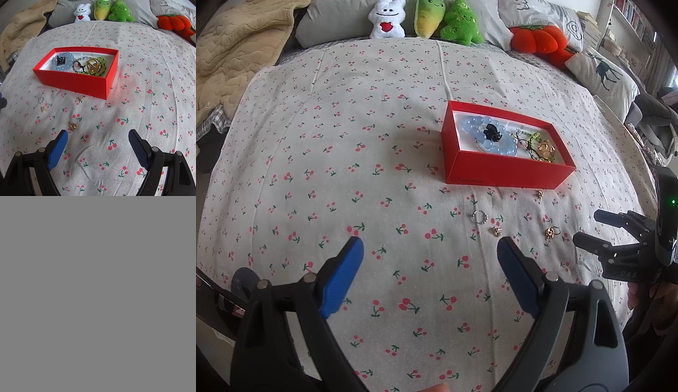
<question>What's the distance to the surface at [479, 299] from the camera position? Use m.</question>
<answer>~0.15 meters.</answer>
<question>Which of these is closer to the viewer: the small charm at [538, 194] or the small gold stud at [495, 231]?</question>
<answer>The small gold stud.</answer>
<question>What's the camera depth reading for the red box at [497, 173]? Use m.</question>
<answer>~0.20 meters.</answer>
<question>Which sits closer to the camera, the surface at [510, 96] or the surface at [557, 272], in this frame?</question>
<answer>The surface at [557, 272].</answer>
